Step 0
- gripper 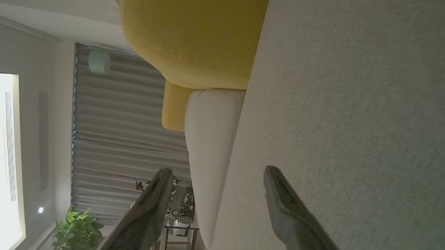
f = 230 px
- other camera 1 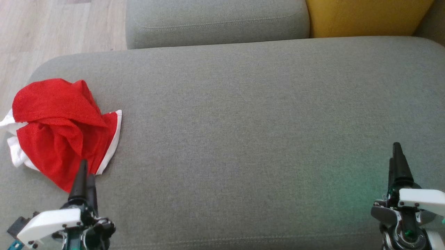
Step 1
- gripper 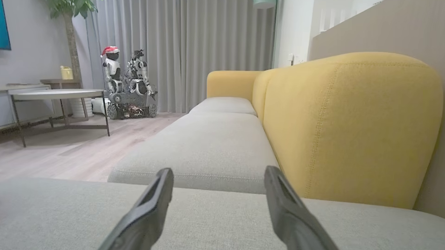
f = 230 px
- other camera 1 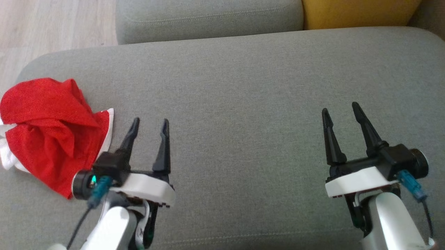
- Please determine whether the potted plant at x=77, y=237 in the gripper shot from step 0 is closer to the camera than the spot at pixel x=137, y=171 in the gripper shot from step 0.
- Yes
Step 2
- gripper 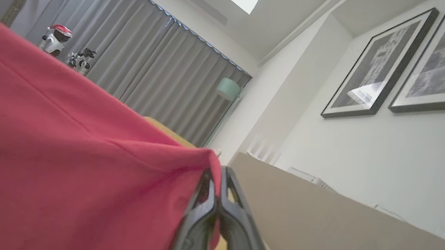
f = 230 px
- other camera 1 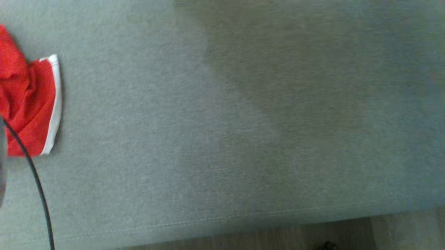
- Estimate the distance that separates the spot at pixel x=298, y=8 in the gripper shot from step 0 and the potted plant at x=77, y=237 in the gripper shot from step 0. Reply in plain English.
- They're about 3.77 m apart.
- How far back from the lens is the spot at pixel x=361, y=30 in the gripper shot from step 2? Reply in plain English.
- About 1.79 m.
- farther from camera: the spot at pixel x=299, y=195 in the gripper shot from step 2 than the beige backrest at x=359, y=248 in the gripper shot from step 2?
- Yes
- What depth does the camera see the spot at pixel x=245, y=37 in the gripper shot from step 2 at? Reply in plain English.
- Looks like 3.45 m.
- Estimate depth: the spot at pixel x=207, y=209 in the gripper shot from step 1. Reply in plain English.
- Somewhere near 0.39 m.
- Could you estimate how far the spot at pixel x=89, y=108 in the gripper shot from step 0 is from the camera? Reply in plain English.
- Roughly 3.59 m.
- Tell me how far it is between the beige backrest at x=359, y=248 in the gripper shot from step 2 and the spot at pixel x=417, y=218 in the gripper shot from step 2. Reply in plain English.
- I'd say 0.35 m.
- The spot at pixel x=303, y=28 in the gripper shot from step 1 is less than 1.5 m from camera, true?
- No
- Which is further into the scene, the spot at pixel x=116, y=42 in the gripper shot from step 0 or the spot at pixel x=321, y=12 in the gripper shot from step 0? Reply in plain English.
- The farther one is the spot at pixel x=116, y=42 in the gripper shot from step 0.
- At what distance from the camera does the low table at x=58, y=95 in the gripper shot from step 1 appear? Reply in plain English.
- It's about 1.92 m away.
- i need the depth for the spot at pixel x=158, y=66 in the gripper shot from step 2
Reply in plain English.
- 3.55 m or so.
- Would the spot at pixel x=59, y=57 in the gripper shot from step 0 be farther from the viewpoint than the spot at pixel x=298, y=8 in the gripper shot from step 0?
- Yes
